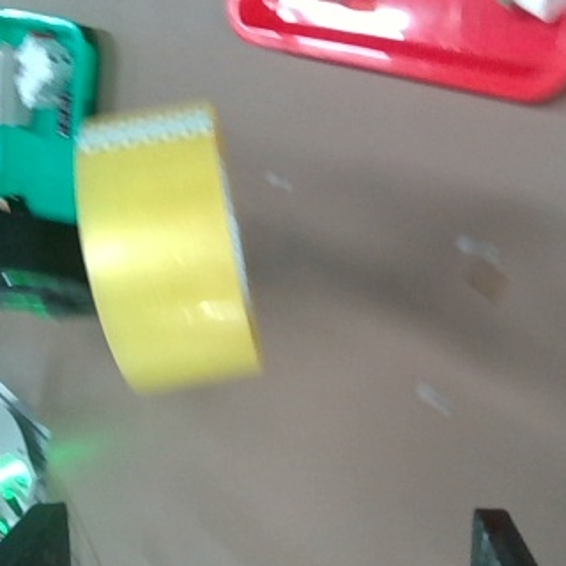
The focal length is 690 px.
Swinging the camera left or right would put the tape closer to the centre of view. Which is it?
left
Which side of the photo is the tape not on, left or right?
right
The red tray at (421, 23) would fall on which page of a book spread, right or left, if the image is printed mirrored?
left
